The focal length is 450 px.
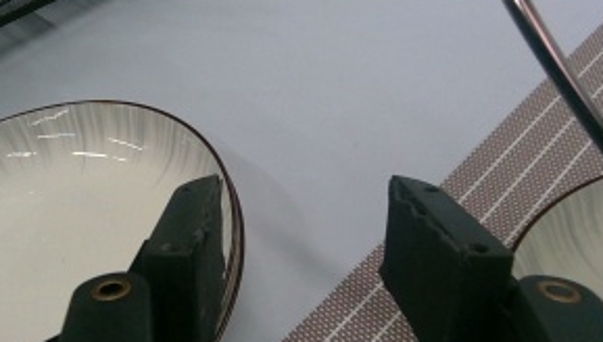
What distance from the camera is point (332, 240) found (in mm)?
202

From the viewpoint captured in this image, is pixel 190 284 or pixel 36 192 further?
pixel 36 192

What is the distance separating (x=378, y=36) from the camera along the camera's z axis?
0.31 metres

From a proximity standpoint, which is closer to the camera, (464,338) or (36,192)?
(464,338)

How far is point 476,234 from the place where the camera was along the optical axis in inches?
2.87

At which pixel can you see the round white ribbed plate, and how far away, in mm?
(3, 209), 212 mm

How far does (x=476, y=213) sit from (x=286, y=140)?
0.335ft

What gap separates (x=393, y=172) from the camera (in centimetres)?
22.8

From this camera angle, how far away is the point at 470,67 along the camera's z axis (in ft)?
0.91

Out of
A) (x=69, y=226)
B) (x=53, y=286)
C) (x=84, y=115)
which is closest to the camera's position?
(x=53, y=286)

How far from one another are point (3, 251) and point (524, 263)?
0.22 m

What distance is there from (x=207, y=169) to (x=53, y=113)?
0.10 m

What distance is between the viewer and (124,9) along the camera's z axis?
14.86 inches

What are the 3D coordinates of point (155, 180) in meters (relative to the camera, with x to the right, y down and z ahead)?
(-0.070, 0.004, 0.212)

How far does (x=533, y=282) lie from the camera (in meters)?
0.07

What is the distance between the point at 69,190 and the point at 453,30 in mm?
253

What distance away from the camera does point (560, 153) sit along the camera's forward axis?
0.23 m

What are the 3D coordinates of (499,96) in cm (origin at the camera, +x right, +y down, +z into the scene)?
(10.8, -4.0, 25.8)
